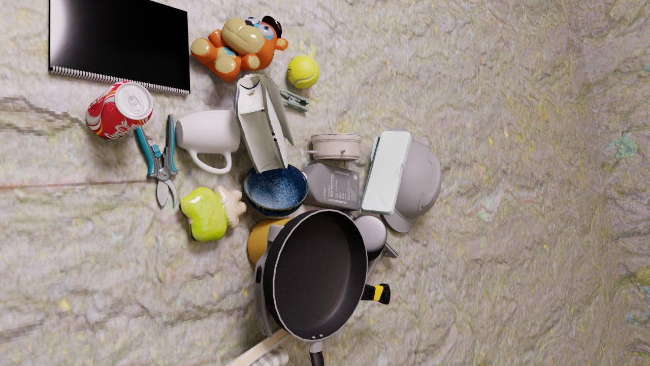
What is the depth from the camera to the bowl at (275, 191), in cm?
83.9
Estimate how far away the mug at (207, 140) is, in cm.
76.2
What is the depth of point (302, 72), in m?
0.899
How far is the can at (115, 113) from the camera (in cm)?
65.5
